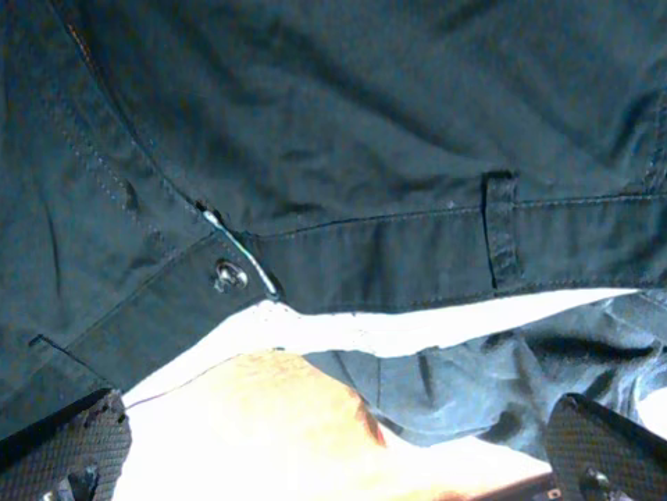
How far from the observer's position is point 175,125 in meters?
0.19

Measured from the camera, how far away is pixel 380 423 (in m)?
0.28

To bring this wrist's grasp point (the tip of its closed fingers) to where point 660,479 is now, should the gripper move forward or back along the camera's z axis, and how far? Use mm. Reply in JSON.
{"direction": "back", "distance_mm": 32}

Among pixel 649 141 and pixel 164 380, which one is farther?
pixel 164 380

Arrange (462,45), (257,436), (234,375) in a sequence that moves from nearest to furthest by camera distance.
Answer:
(462,45), (234,375), (257,436)

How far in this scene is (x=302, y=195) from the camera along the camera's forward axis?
20.3cm

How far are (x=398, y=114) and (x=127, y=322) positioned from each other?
0.539ft

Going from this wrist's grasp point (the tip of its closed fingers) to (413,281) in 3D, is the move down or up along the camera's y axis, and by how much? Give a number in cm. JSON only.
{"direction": "up", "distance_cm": 2.0}

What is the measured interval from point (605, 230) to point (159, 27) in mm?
209

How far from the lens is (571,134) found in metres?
0.19

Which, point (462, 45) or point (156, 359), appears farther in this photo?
point (156, 359)

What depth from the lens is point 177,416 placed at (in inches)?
10.50

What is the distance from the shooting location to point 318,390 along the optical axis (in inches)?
10.49

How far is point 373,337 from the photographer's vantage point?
0.744 feet

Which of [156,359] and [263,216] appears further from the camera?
[156,359]

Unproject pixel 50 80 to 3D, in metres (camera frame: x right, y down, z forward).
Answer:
(-0.116, -0.070, 0.185)

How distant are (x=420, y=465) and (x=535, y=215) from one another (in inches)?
7.66

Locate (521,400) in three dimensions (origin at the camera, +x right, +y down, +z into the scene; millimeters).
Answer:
(109, 87, 260)

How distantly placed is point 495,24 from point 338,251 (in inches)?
4.45

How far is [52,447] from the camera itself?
0.07 metres

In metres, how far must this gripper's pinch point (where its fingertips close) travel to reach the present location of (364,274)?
0.12

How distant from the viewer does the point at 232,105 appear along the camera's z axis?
0.19 meters

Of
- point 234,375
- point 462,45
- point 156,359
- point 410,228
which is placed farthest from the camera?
point 234,375

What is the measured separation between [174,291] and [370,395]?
0.12 m

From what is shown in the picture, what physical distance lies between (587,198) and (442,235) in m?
0.07

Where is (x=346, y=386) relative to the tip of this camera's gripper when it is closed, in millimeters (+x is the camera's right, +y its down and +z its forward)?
(7, 46, 172)

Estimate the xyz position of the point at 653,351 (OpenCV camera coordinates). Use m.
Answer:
(0.173, 0.054, 0.240)
